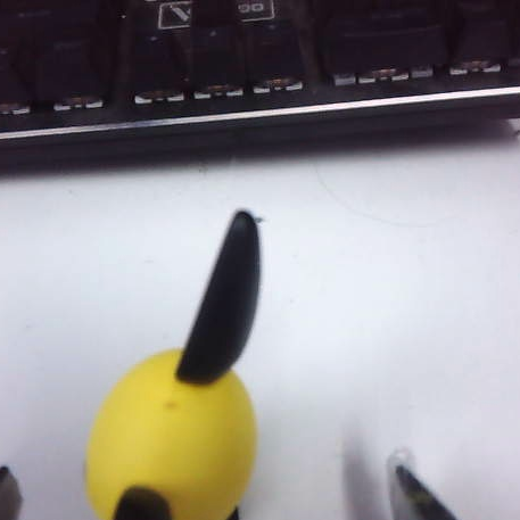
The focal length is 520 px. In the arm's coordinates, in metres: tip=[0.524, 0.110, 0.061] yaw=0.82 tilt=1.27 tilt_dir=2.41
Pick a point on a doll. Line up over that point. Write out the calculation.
Doll: pixel (171, 454)
Going straight down, the gripper lands at: (202, 472)
Gap right in the picture ≈ -0.002 m
Gap up in the picture ≈ -0.004 m
Picture right, in the arm's axes = (cos(yaw), sin(yaw)) = (cos(0.82), sin(0.82)) = (0.682, 0.731)
Picture up, in the arm's axes = (-sin(yaw), cos(yaw)) = (-0.731, 0.682)
Move = gap right × picture right + gap up × picture up = -0.002 × (0.682, 0.731) + (-0.004) × (-0.731, 0.682) = (0.002, -0.004) m
New position = tip + move = (0.524, 0.110) + (0.002, -0.004) = (0.526, 0.106) m
Length of the move = √(0.002² + (-0.004)²) = 0.004 m
Lined up already (within 0.02 m)? 0.004 < 0.02, so yes
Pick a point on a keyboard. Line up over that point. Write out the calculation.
Keyboard: pixel (222, 67)
Going straight down, the gripper lands at: (202, 472)
Gap right in the picture ≈ -0.001 m
Gap up in the picture ≈ 0.120 m
Picture right, in the arm's axes = (cos(yaw), sin(yaw)) = (cos(0.82), sin(0.82)) = (0.682, 0.731)
Picture up, in the arm's axes = (-sin(yaw), cos(yaw)) = (-0.731, 0.682)
Move = gap right × picture right + gap up × picture up = -0.001 × (0.682, 0.731) + 0.120 × (-0.731, 0.682) = (-0.088, 0.081) m
New position = tip + move = (0.524, 0.110) + (-0.088, 0.081) = (0.436, 0.191) m
Length of the move = √((-0.088)² + 0.081²) = 0.120 m
Lined up already (within 0.02 m)? 0.120 ≥ 0.02, so no
